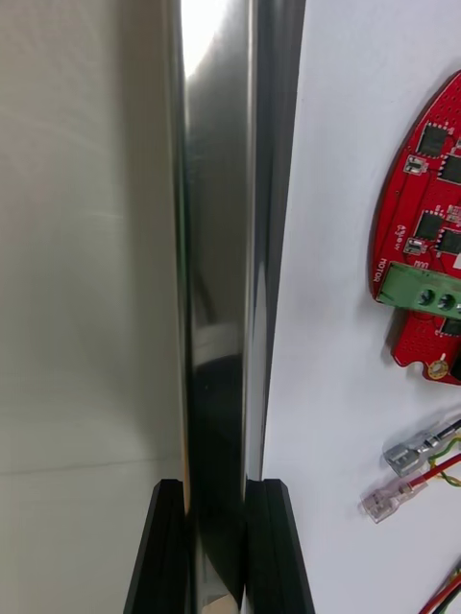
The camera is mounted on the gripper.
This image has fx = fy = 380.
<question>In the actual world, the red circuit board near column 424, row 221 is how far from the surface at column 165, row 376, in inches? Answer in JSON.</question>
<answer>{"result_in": 3.7}</answer>
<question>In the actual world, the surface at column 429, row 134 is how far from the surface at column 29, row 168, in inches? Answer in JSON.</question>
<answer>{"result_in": 4.3}</answer>
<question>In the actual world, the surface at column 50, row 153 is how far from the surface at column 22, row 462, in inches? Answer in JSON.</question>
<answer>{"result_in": 3.8}</answer>
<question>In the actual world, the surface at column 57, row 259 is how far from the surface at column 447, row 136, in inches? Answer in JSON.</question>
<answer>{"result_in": 4.6}</answer>
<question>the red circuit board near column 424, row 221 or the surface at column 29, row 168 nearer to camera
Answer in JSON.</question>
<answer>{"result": "surface at column 29, row 168"}</answer>
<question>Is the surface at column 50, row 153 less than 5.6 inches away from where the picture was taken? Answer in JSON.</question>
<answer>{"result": true}</answer>
